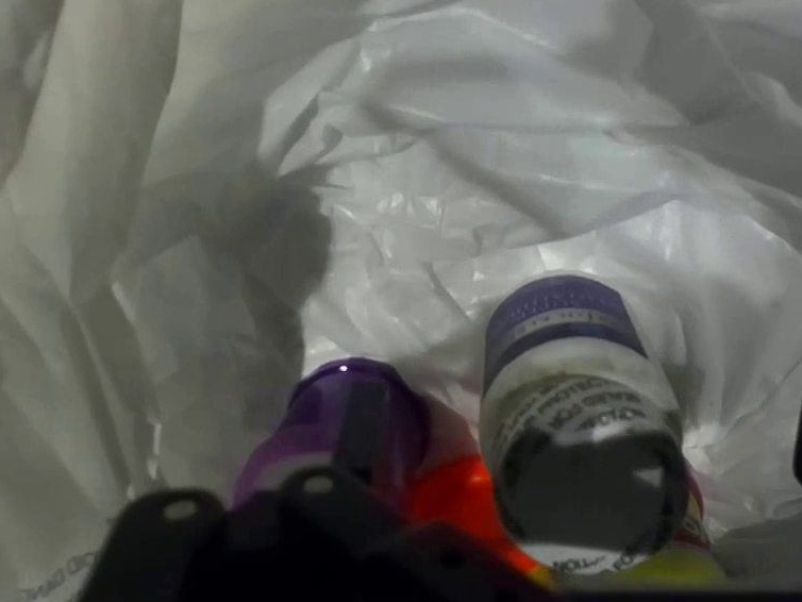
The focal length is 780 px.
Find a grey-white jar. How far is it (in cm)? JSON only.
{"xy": [584, 415], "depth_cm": 15.6}
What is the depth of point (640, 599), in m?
0.09
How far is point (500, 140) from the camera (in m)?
0.20
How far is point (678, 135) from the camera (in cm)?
19.0
